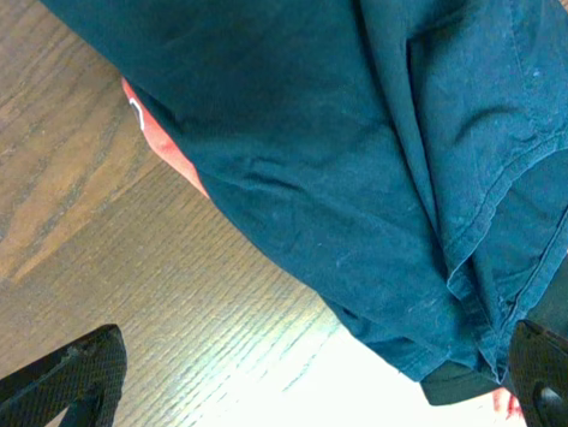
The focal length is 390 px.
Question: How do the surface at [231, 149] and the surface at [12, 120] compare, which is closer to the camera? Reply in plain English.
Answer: The nearer to the camera, of the surface at [231, 149] and the surface at [12, 120], is the surface at [231, 149].

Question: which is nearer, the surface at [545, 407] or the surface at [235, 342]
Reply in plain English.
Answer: Looking at the surface at [545, 407] and the surface at [235, 342], what sits nearer the lens is the surface at [545, 407].

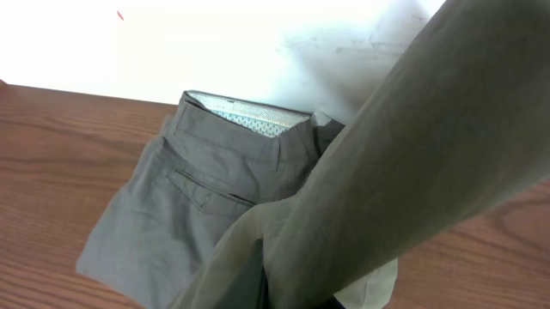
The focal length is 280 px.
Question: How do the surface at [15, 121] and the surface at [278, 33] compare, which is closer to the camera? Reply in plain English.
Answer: The nearer to the camera, of the surface at [15, 121] and the surface at [278, 33], is the surface at [278, 33].

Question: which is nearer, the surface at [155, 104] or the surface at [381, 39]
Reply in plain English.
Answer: Looking at the surface at [155, 104] and the surface at [381, 39], what sits nearer the lens is the surface at [381, 39].

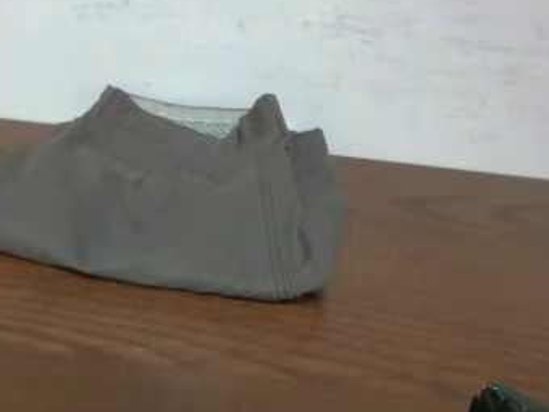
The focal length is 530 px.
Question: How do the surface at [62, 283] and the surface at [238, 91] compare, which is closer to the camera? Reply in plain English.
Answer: The nearer to the camera, of the surface at [62, 283] and the surface at [238, 91], is the surface at [62, 283].

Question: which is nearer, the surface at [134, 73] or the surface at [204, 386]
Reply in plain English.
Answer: Looking at the surface at [134, 73] and the surface at [204, 386], what sits nearer the lens is the surface at [204, 386].

